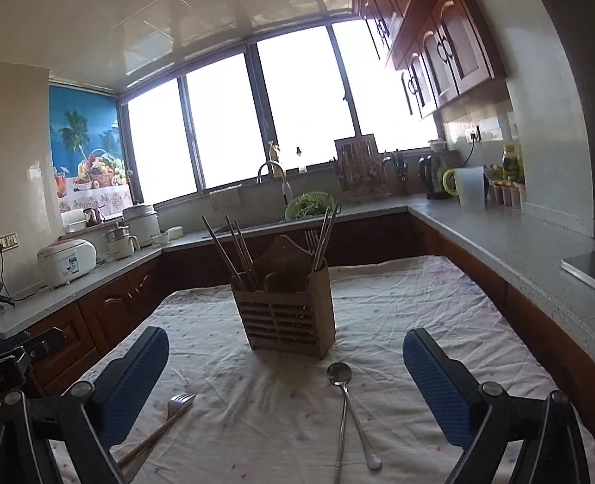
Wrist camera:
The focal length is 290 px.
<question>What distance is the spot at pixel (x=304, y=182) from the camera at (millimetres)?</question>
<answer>The depth is 1956 mm.</answer>
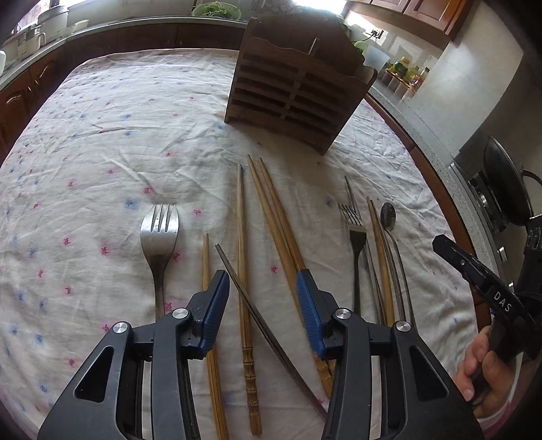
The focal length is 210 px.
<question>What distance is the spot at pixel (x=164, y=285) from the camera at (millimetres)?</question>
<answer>The depth is 128 mm.</answer>
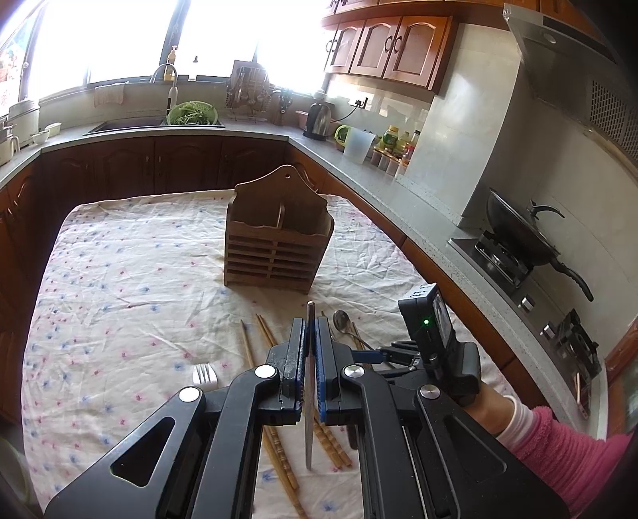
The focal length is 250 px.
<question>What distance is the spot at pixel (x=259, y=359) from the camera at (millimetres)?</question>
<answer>The depth is 296 mm.</answer>
